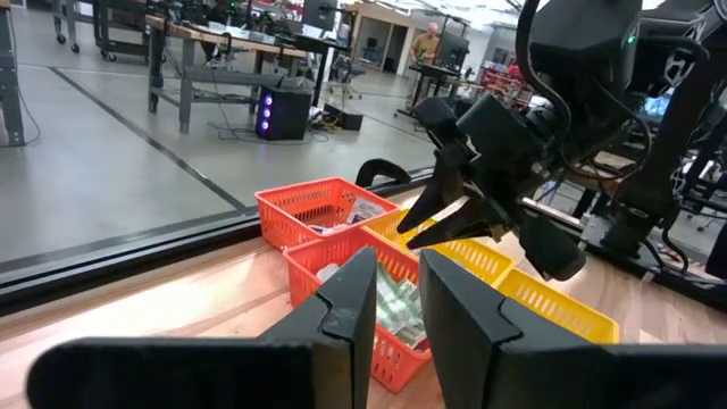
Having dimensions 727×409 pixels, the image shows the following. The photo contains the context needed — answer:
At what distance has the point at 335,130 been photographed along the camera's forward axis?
11.663 feet

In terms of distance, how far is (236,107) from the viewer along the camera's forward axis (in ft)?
11.932

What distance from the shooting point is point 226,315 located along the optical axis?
0.324 m

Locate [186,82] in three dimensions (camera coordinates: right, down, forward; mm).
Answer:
(-1302, -901, 2649)

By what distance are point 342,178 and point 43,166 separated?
214.6 cm

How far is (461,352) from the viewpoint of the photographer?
0.236 ft

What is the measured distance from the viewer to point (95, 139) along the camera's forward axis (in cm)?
232.4

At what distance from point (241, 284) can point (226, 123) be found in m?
3.107

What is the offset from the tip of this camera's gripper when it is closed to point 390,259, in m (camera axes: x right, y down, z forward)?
(0.015, 0.038, 0.288)

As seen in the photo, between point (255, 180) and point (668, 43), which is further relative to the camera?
point (255, 180)

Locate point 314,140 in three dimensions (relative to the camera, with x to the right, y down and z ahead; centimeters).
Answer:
(-45.7, -58.0, 321.5)

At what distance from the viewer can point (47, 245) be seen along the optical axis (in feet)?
4.563

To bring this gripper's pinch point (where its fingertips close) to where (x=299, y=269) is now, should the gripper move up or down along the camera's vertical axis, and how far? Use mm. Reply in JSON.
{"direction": "down", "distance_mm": 36}

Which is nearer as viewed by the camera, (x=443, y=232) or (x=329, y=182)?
(x=443, y=232)

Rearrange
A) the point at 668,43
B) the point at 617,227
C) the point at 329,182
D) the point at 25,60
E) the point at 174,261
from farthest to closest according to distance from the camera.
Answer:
1. the point at 25,60
2. the point at 617,227
3. the point at 329,182
4. the point at 174,261
5. the point at 668,43

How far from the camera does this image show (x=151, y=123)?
2786mm

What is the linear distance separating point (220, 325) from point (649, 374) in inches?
12.92

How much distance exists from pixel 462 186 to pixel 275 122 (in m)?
2.879

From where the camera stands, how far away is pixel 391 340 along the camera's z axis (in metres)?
0.279

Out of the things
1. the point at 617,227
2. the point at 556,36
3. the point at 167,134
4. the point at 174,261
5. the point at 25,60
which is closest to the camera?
the point at 556,36

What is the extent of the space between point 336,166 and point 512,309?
8.886 feet

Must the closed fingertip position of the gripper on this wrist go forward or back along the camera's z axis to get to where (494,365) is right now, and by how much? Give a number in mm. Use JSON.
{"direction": "back", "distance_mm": 51}

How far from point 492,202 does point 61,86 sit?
12.914 feet

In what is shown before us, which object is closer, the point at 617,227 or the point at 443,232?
the point at 443,232

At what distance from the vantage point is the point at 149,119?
284.9 centimetres

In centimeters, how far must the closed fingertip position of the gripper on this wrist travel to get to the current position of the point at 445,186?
21.6

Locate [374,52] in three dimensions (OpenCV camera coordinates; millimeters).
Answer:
(89, -1759, 4194)
